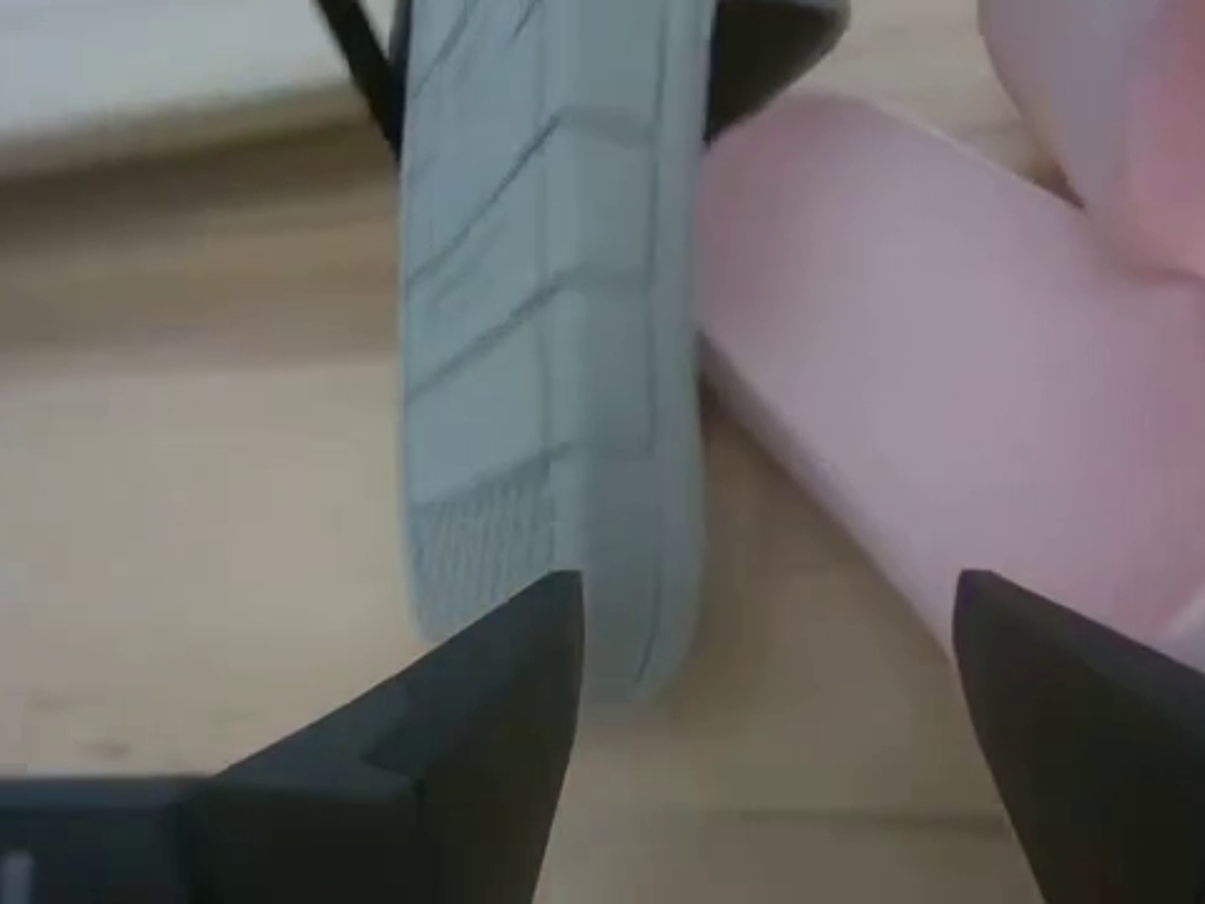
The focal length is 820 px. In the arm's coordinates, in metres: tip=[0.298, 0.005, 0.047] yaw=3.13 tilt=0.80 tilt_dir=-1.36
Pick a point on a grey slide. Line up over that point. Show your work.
Grey slide: at (556, 327)
Going straight down, the gripper lands at: (823, 666)
Error right in the image: about -0.033 m
Error up in the image: about 0.041 m
Image right, in the arm's axes = (cos(yaw), sin(yaw)) = (cos(3.13), sin(3.13)) = (-1.000, 0.012)
Image up, in the arm's axes = (-sin(yaw), cos(yaw)) = (-0.012, -1.000)
Move = error right * image right + error up * image up = -0.033 * (-1.000, 0.012) + 0.041 * (-0.012, -1.000) = (0.033, -0.041) m
New position = tip + move = (0.298, 0.005) + (0.033, -0.041) = (0.331, -0.036) m
Distance to move = sqrt(0.033^2 + (-0.041)^2) = 0.053 m
Lined up before moving (within 0.02 m)? 0.053 >= 0.02, so no
